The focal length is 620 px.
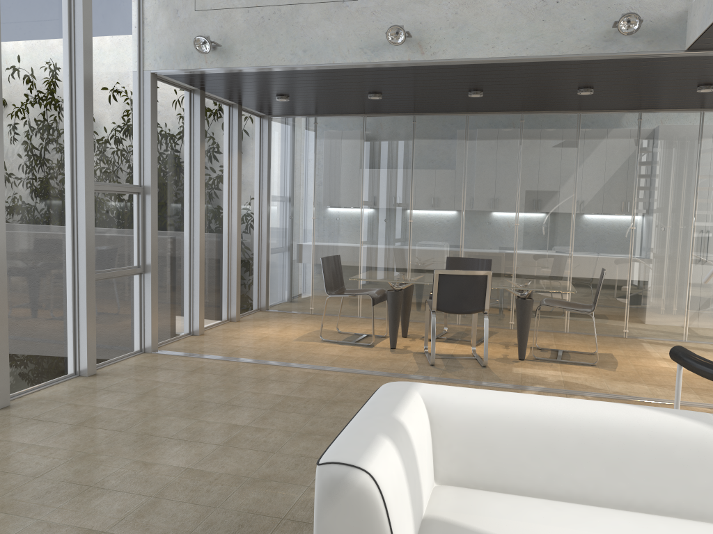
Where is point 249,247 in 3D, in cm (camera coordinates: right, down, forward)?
(-144, -26, 833)

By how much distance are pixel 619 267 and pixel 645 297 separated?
460mm

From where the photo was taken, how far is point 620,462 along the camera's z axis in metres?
2.28

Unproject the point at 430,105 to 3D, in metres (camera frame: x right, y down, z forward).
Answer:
(0.87, -1.90, 7.23)

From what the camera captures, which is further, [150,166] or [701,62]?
[150,166]

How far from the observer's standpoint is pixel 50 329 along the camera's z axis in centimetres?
488

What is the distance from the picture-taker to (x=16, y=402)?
4441 mm

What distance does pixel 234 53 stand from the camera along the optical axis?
5.55 meters

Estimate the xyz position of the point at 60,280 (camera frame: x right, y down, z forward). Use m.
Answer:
(-2.37, 0.11, 4.96)

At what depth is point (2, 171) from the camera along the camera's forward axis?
4215 millimetres

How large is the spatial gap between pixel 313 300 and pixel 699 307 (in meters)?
4.76

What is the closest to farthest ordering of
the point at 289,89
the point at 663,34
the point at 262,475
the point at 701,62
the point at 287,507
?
the point at 287,507, the point at 262,475, the point at 663,34, the point at 701,62, the point at 289,89

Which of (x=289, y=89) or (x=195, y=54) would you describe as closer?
(x=195, y=54)

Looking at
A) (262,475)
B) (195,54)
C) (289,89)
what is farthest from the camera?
(289,89)

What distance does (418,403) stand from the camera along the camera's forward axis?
2.48m

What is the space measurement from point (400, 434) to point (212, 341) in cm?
480

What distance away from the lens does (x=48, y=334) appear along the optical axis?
4856 mm

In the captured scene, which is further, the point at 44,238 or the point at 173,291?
the point at 173,291

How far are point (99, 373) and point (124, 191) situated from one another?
165 centimetres

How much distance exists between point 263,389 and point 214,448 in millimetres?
1245

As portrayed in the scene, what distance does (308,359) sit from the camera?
235 inches

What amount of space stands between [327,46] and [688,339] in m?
5.38

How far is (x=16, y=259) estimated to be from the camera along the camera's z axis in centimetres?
451
